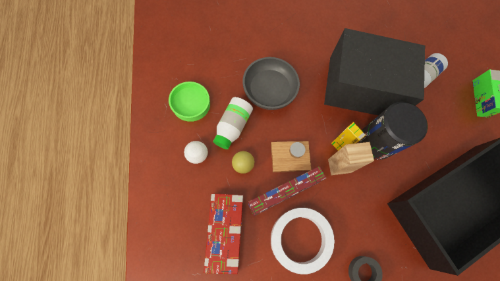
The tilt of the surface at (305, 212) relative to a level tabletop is 1 deg.
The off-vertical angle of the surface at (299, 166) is 90 deg.
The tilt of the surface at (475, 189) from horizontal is 0 deg.
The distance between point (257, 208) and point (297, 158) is 13 cm.
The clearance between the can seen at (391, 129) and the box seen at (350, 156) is 3 cm.
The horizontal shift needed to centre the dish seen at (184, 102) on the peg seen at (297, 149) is 22 cm.
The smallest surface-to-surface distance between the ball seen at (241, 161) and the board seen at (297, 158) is 3 cm.
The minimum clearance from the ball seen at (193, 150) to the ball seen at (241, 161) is 4 cm.
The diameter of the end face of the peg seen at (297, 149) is 3 cm.
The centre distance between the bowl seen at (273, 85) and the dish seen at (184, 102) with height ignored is 16 cm.
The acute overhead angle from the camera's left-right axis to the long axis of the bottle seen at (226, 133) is 65 deg.
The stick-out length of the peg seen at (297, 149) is 1 cm.
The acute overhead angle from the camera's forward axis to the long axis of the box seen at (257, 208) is 62 deg.
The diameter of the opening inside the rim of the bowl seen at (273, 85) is 10 cm.
